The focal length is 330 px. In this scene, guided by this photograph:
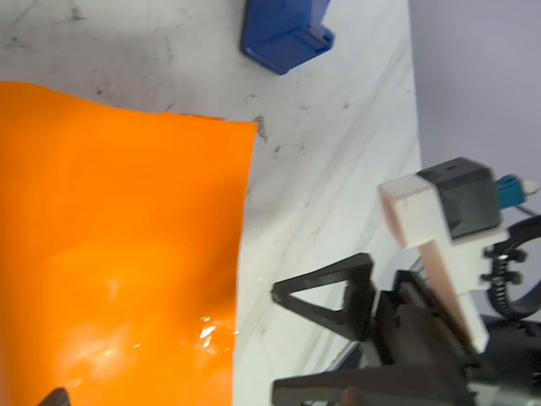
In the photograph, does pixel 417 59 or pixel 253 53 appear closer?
pixel 253 53

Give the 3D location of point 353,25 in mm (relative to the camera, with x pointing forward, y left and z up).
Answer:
(454, -99, 206)

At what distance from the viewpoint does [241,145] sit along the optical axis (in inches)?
8.42

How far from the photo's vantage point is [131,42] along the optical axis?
0.242 meters

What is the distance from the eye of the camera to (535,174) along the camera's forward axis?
0.598 metres

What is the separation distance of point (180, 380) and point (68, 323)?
8.3 cm

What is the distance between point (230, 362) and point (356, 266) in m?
0.116

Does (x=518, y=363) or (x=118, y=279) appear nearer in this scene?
(x=118, y=279)

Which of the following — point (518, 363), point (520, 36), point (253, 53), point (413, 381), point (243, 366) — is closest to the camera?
point (413, 381)

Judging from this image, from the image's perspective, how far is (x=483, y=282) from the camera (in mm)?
197

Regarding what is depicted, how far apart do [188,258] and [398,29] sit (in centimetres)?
48.6

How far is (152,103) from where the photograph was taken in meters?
0.257

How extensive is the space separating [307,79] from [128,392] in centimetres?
33.9

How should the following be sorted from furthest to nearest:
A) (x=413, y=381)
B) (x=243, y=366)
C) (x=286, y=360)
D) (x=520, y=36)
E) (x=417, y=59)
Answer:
(x=417, y=59)
(x=520, y=36)
(x=286, y=360)
(x=243, y=366)
(x=413, y=381)

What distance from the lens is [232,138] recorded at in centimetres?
20.8

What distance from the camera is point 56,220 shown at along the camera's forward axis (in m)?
0.143

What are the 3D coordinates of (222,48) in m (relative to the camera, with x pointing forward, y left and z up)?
(0.304, 0.046, 0.130)

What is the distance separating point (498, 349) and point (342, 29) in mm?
356

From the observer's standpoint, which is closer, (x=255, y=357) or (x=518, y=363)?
(x=518, y=363)

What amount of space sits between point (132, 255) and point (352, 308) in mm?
181

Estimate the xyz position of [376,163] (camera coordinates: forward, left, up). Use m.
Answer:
(0.523, -0.146, 0.052)

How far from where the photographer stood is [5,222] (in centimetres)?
13.3

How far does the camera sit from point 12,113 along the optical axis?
13.0 centimetres
